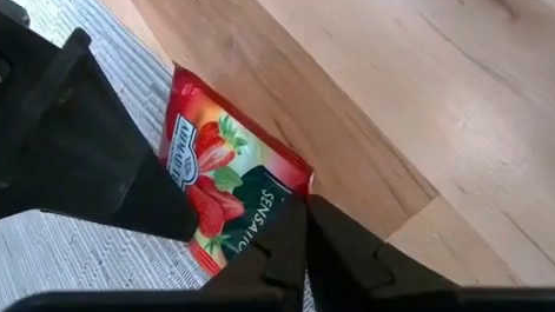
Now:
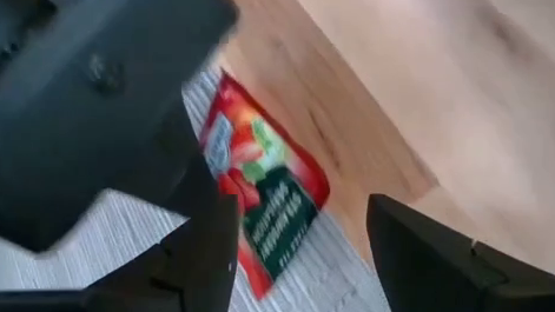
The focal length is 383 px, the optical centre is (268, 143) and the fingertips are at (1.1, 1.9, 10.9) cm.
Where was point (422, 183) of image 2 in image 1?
[418, 195]
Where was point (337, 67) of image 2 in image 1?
[300, 63]
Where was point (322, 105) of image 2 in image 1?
[286, 109]
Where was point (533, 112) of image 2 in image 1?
[547, 89]
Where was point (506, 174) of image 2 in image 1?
[522, 174]
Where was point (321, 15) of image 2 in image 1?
[275, 5]
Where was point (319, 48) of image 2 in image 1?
[277, 42]
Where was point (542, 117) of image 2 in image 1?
out of view
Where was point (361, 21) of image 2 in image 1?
[322, 4]
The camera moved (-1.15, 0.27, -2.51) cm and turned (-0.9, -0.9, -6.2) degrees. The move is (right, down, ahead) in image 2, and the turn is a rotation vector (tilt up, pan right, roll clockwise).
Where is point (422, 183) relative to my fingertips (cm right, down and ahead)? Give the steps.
Same point in image 1: (418, 195)
Lens distortion: small
Corrected for the turn = (418, 195) rotated by (0.9, 0.9, 6.2) degrees = (418, 205)
Shift in y = 205 - 183 = 22 px
Pixels from centre = 205 - 143 = 62 px
Depth = (focal length × move down - pixels from centre × move ahead) / shift = (383 × 0.27 - 62 × (-2.51)) / 22 = (103.41 - (-155.62)) / 22 = 259.03 / 22 = 11.8 cm
Right of the camera = (x - centre x) × depth / focal length = (422 - 268) × 11.8 / 383 = 4.7 cm
Down from the camera = (y - centre y) × depth / focal length = (183 - 143) × 11.8 / 383 = 1.2 cm
From the fingertips = (right, down, depth) - fingertips = (4.7, 1.2, 11.8) - (1.1, 1.9, 10.9) = (3.6, -0.7, 0.9) cm
Between the fingers? maybe
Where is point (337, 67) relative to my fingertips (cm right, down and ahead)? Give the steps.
Same point in image 1: (300, 63)
Lens distortion: small
Corrected for the turn = (300, 63) rotated by (0.9, 0.9, 6.2) degrees = (315, 61)
Shift in x = 315 - 337 = -22 px
Pixels from centre = 315 - 268 = 47 px
Depth = (focal length × move right - pixels from centre × move ahead) / shift = (383 × (-1.15) - 47 × (-2.51)) / (-22) = (-440.45 - (-117.97)) / (-22) = -322.48 / (-22) = 14.7 cm
Right of the camera = (x - centre x) × depth / focal length = (337 - 268) × 14.7 / 383 = 2.6 cm
Down from the camera = (y - centre y) × depth / focal length = (67 - 143) × 14.7 / 383 = -2.9 cm
From the fingertips = (right, down, depth) - fingertips = (2.6, -2.9, 14.7) - (1.1, 1.9, 10.9) = (1.5, -4.8, 3.8) cm
Between the fingers? no
